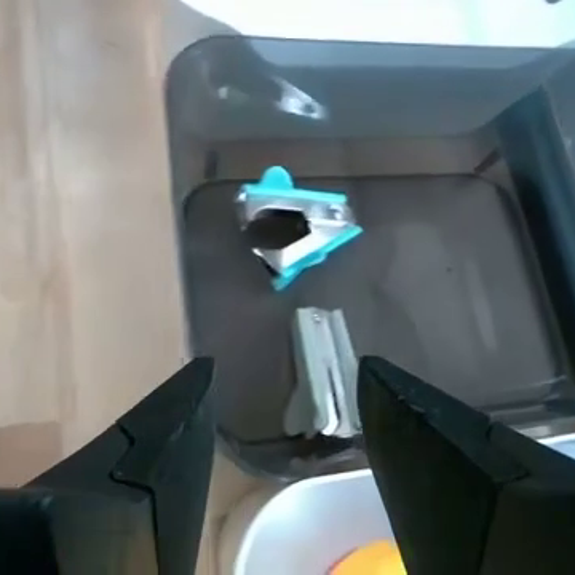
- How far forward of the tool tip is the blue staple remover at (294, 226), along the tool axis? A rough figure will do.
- 5 inches
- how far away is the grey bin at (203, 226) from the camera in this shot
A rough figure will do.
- 9 inches
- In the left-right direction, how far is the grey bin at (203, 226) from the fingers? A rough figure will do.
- 1 inch to the left
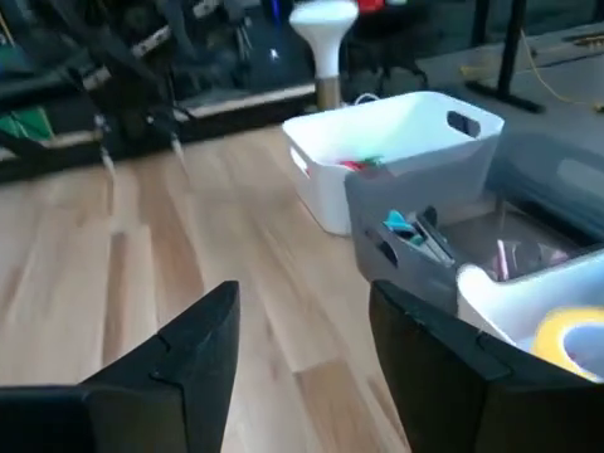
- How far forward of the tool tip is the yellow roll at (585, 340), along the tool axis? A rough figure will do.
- 3 inches
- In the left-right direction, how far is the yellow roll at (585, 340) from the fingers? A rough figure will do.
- 6 inches to the right
